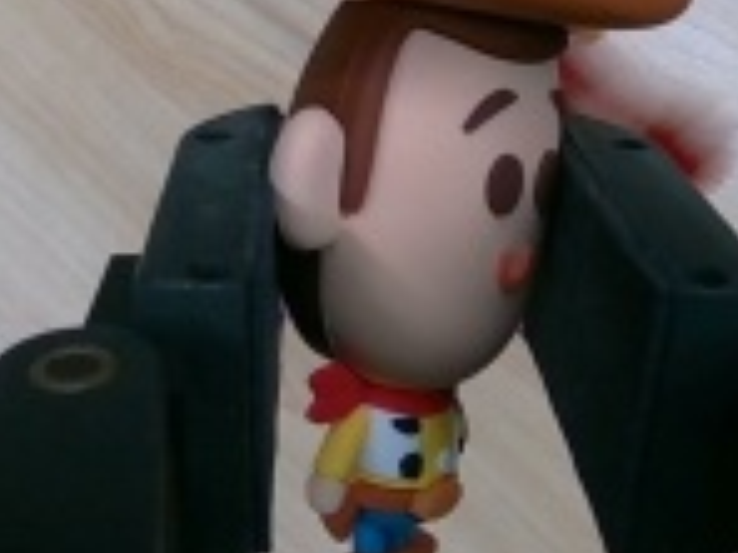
How far does the spot at pixel <486, 505> sit from the cowboy charm seen at <416, 186>? Reply in plain English.
It comes to 10.8 inches.
Need depth of the spot at pixel <431, 87> from the camera. Reply in plain English.
Maybe 3.6 inches.
If I'm looking through this camera, how far away is the cowboy charm seen at <416, 186>? Reply in plain English.
Roughly 3.6 inches.
The spot at pixel <560, 445>: how much farther than the spot at pixel <491, 151>? Reply in plain English.
I'd say 10.2 inches.
